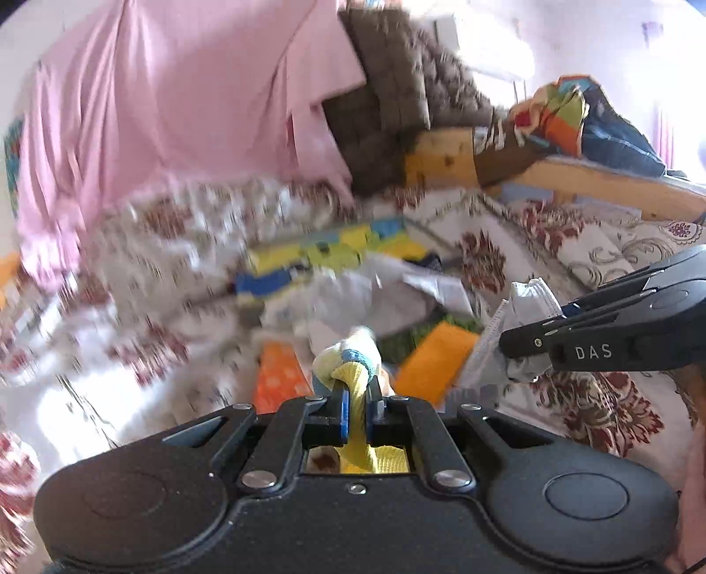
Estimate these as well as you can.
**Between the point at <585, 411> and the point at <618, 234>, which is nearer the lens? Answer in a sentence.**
In the depth comparison of the point at <618, 234> and the point at <585, 411>, the closer one is the point at <585, 411>.

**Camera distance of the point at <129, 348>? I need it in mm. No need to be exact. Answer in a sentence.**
Relative to the camera, the point at <129, 348> sits at a depth of 389 millimeters.

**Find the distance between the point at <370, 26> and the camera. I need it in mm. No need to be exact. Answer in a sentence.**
The distance between the lens and the point at <370, 26> is 726 millimeters.

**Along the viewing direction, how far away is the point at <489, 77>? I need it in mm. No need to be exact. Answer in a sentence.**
The point at <489, 77> lies at roughly 1621 millimeters from the camera.

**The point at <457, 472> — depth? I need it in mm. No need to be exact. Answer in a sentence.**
From the lens, the point at <457, 472> is about 61 millimeters away.

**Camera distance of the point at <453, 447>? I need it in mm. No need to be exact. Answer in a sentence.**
The point at <453, 447> lies at roughly 71 millimeters from the camera.

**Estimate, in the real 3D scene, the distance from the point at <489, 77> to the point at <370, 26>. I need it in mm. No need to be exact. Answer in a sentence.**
Measured point to point, the point at <489, 77> and the point at <370, 26> are 1353 millimeters apart.

